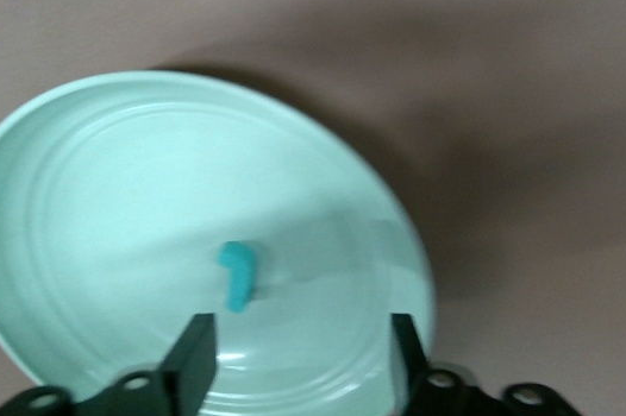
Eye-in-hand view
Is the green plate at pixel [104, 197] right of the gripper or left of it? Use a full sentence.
With the gripper as reference, the green plate at pixel [104, 197] sits to the left.

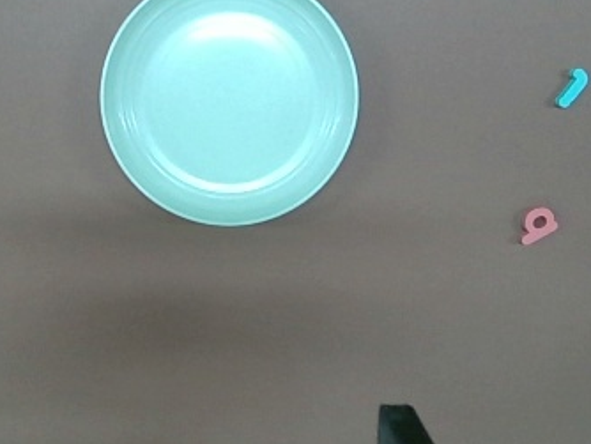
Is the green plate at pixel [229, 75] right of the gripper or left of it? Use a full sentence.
With the gripper as reference, the green plate at pixel [229, 75] sits to the right.

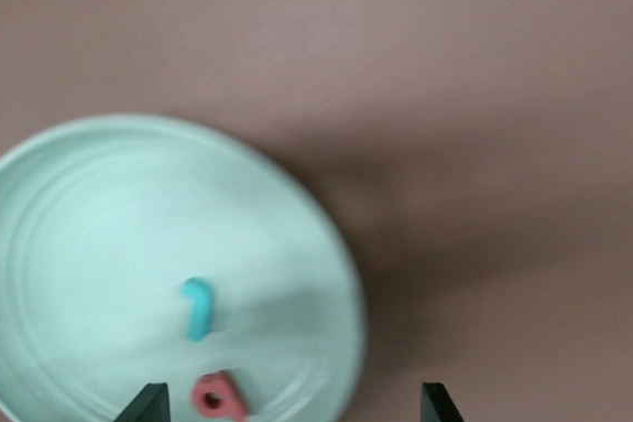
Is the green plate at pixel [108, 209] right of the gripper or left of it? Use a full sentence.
With the gripper as reference, the green plate at pixel [108, 209] sits to the left.

